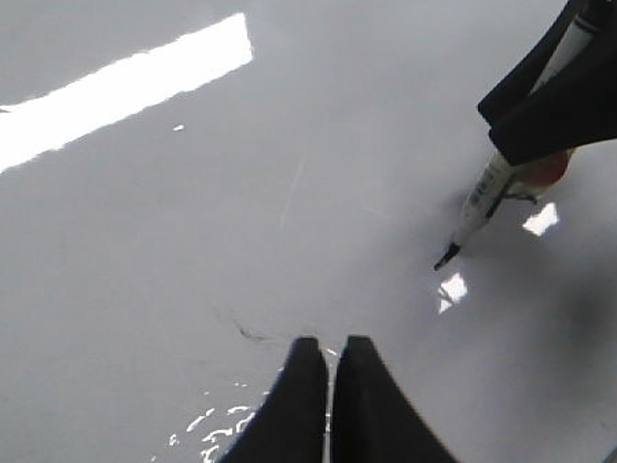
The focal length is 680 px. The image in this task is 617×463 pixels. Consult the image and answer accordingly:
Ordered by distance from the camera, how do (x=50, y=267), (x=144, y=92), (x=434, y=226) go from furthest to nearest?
1. (x=434, y=226)
2. (x=144, y=92)
3. (x=50, y=267)

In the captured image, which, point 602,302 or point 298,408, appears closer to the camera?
point 298,408

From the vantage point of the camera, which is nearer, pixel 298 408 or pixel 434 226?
pixel 298 408

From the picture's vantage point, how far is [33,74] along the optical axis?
0.923 ft

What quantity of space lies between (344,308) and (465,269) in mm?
70

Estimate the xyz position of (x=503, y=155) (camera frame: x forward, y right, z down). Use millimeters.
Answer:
(291, 85, -33)

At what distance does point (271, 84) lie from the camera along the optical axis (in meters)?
0.322

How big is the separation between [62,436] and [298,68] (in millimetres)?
191

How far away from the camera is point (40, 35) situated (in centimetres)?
28.6

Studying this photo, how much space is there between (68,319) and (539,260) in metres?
0.232

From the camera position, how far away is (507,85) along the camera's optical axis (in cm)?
30.3

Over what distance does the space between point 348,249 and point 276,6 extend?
128 millimetres

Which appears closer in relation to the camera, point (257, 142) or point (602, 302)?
point (257, 142)

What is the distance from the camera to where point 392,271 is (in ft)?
1.050

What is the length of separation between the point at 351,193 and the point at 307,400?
0.779ft

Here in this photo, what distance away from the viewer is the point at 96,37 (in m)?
0.296

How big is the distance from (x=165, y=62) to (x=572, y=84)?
0.574 ft

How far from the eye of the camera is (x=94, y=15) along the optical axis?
0.298m

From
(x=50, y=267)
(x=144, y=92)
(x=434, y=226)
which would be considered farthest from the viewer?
(x=434, y=226)

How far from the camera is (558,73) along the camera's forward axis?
0.273 m

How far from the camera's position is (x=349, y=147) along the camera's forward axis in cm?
32.9

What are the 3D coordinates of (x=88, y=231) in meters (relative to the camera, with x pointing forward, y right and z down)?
(0.274, -0.087, 0.000)

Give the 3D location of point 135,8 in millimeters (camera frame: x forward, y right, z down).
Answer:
(306, -78, -101)
